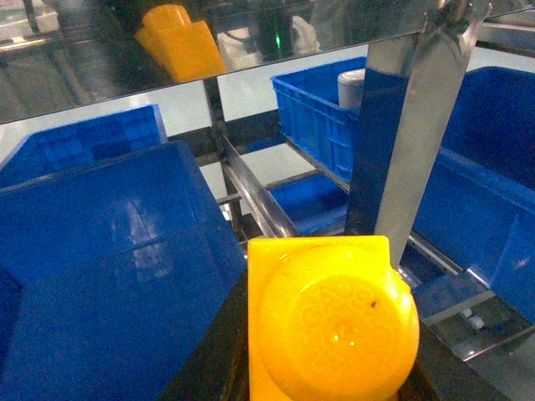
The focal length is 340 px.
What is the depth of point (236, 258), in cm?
32.1
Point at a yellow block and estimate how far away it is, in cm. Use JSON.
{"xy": [330, 322], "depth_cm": 6.1}
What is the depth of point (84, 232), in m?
0.547
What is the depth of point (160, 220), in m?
0.586
